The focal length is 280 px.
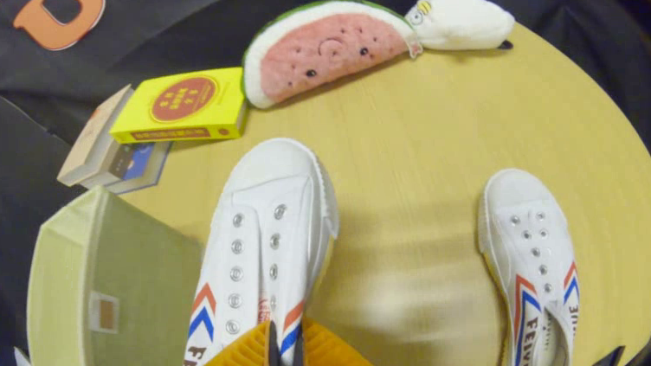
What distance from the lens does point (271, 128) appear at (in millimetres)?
433

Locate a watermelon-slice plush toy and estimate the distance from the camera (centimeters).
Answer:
(326, 48), 36.8 centimeters

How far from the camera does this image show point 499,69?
0.36 metres

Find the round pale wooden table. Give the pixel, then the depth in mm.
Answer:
[417, 122], 351 mm

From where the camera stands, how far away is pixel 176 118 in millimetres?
420

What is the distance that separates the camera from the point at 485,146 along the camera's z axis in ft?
0.97

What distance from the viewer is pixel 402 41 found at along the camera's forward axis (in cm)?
38.6

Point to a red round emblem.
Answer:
[179, 105]

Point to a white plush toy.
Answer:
(460, 18)

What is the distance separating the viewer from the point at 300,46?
0.36m

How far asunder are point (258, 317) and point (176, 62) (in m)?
0.74

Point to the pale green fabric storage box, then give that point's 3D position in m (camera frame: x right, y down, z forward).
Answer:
(106, 295), at (-0.188, 0.110, 0.166)

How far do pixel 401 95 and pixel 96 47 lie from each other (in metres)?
0.78

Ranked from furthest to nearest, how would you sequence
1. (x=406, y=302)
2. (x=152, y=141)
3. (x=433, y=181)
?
(x=152, y=141) > (x=433, y=181) > (x=406, y=302)

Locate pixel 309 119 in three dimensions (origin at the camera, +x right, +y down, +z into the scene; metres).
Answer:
(-0.022, -0.111, 0.418)

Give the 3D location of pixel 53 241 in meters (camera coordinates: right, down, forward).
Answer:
(-0.387, 0.087, 0.245)

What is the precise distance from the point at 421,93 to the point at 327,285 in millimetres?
327

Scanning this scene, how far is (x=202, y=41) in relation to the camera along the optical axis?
0.56m

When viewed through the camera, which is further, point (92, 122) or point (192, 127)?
point (92, 122)

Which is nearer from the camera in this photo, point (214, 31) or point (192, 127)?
point (192, 127)

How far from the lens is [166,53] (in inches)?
22.08

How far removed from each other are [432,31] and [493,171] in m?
0.28
